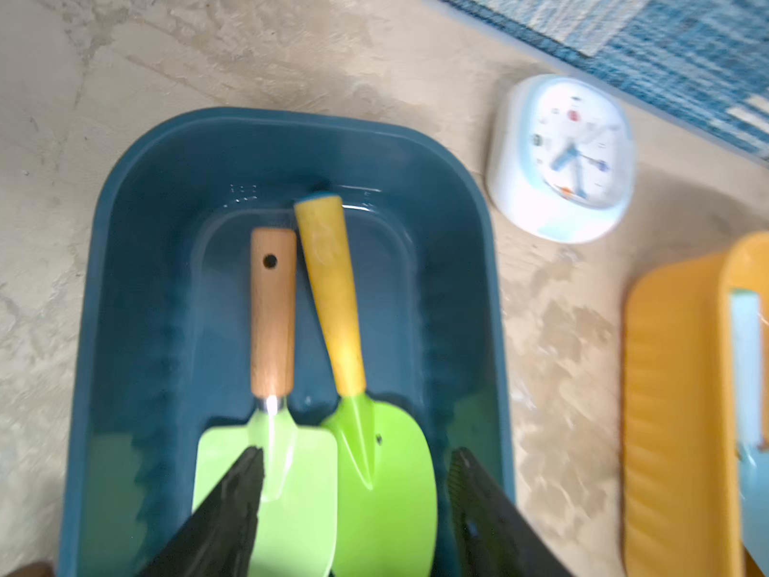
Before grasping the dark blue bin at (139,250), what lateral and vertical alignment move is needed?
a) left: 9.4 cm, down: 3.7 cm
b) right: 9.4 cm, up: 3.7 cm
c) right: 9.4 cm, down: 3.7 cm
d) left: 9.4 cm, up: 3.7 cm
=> d
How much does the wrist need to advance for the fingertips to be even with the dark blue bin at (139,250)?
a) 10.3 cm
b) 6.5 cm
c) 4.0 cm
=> b
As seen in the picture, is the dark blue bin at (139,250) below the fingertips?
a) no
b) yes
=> a
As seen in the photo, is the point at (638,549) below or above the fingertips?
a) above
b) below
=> b
